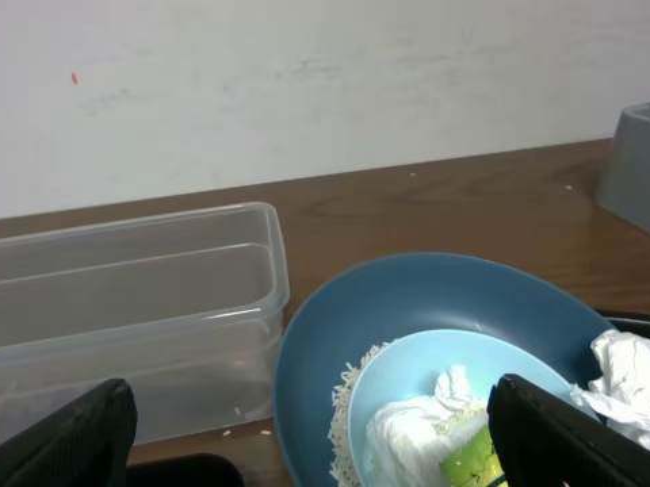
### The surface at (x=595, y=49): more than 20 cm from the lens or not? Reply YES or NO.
YES

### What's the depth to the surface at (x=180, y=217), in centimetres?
It's roughly 32.7 cm from the lens.

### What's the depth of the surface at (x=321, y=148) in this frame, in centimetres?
It's roughly 59.3 cm from the lens.

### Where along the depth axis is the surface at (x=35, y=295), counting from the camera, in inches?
The camera is 13.3 in from the surface at (x=35, y=295).

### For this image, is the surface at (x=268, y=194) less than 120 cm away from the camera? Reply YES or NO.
YES

